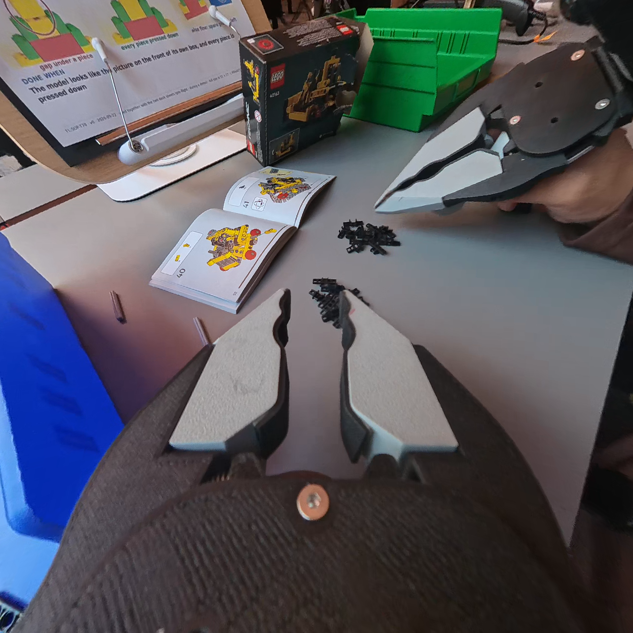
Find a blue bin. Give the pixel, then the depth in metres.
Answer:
[34, 376], 0.108 metres

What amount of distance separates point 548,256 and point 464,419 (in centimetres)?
25.4

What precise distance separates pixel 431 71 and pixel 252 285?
0.367 metres

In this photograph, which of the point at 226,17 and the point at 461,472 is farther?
the point at 226,17

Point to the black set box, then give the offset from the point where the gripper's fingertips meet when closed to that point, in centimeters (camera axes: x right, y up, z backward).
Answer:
(298,89), offset (-2.1, 25.3, -16.1)

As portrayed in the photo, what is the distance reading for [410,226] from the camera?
0.911ft

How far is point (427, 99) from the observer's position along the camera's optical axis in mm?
366

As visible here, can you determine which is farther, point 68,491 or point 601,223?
point 601,223

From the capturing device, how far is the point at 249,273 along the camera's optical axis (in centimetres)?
23.6

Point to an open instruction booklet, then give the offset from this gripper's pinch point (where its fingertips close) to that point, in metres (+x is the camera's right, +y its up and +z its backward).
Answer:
(239,239), offset (-0.075, 0.060, -0.108)

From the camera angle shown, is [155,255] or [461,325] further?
[155,255]

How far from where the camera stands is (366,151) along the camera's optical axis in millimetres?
383

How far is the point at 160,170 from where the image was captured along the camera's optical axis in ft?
1.268

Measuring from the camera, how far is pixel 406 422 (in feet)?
0.224

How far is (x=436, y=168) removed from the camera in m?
0.227

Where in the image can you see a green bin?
[428, 61]

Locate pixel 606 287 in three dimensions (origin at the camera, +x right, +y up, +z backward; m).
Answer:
(0.233, 0.023, -0.214)

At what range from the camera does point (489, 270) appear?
0.768ft

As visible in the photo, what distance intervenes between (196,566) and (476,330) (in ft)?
0.697

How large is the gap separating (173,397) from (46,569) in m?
0.151

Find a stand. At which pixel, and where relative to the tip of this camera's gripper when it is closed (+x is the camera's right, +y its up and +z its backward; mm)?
(136, 152), offset (-180, 149, -114)

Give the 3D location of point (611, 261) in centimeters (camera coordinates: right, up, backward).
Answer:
(25.5, 4.7, -22.9)

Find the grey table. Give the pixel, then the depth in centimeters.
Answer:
(479, 325), 20.2 centimeters
